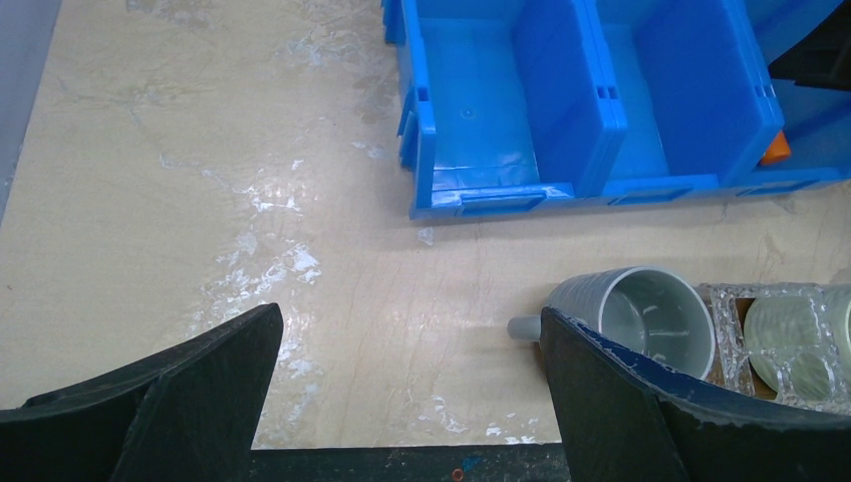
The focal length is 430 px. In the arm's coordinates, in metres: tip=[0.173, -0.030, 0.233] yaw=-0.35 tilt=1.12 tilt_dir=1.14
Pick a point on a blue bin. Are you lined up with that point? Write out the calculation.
Blue bin: pixel (586, 102)
Where the gripper would land if it went straight down: (375, 343)
Offset right in the image ~ 0.155 m
Offset up in the image ~ 0.185 m
Image right, in the arm's axes = (cos(yaw), sin(yaw)) = (cos(-0.35), sin(-0.35)) = (0.939, -0.343)
Image up, in the arm's axes = (-sin(yaw), cos(yaw)) = (0.343, 0.939)
Move = offset right * image right + offset up * image up = 0.155 * (0.939, -0.343) + 0.185 * (0.343, 0.939) = (0.209, 0.121) m
New position = tip + move = (0.173, -0.030) + (0.209, 0.121) = (0.382, 0.091) m
Distance to move = sqrt(0.209**2 + 0.121**2) = 0.241 m
Lined up (within 0.02 m)? 0.241 >= 0.02, so no
